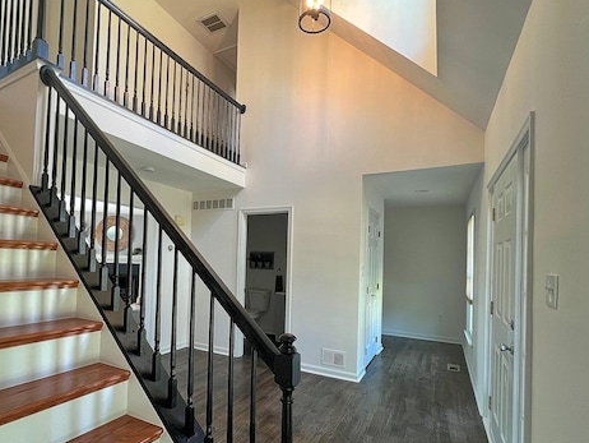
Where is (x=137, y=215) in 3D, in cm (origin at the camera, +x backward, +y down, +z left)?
(-395, -7, 198)

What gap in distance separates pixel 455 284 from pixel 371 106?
11.6ft

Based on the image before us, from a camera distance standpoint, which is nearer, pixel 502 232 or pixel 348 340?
pixel 502 232

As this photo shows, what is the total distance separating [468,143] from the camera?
11.3ft

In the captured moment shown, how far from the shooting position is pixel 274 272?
6.53m

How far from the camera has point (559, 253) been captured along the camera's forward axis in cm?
132

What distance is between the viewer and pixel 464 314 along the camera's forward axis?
5.65m

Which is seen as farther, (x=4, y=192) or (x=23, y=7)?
(x=23, y=7)

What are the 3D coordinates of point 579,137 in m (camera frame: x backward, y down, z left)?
(-1.21, -0.25, -0.88)

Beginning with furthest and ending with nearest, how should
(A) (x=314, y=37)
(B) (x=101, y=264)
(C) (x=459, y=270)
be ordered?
1. (C) (x=459, y=270)
2. (A) (x=314, y=37)
3. (B) (x=101, y=264)

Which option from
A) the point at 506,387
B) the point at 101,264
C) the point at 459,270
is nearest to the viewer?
the point at 101,264

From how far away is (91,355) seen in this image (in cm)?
143

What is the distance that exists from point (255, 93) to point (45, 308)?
148 inches

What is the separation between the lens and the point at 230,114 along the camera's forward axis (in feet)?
14.9

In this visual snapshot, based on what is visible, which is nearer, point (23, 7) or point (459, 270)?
point (23, 7)

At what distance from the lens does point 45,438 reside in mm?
1043

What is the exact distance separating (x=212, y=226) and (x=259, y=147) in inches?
49.2

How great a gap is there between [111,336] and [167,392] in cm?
39

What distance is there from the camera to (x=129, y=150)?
2.93 metres

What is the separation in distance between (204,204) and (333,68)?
2.36 meters

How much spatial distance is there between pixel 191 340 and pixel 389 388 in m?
2.98

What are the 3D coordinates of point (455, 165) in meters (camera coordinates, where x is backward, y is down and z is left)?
(-3.50, -0.51, -1.51)

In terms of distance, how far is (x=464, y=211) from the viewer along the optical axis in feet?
19.3
